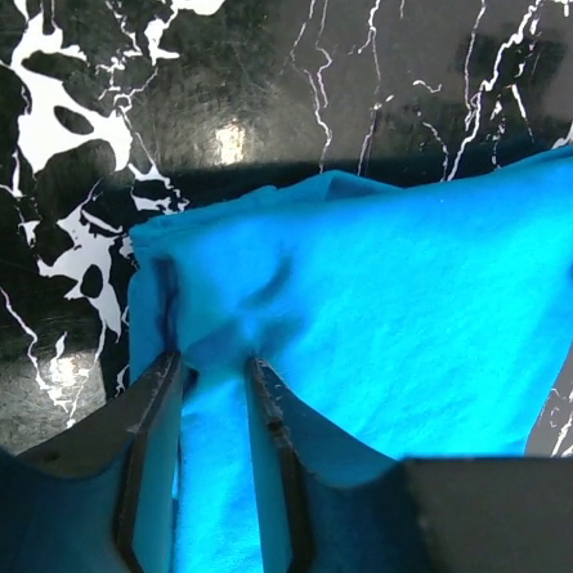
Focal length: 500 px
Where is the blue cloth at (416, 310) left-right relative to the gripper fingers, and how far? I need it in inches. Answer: right by 2.7 in
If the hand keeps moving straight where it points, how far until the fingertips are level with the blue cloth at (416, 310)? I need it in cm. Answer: about 2.8 cm
